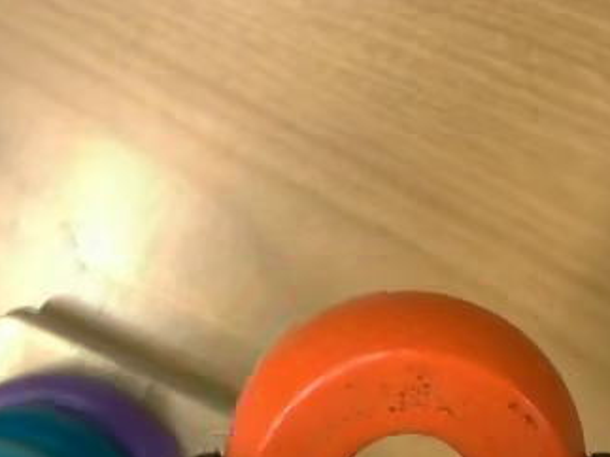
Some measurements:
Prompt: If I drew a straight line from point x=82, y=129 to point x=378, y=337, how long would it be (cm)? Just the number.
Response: 19.6

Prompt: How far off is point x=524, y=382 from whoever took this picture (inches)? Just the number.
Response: 3.1

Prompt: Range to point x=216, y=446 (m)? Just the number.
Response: 0.229

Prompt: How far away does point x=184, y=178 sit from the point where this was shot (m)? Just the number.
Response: 0.249

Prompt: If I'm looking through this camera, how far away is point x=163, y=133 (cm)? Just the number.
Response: 25.0

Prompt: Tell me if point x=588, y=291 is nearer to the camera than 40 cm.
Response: yes

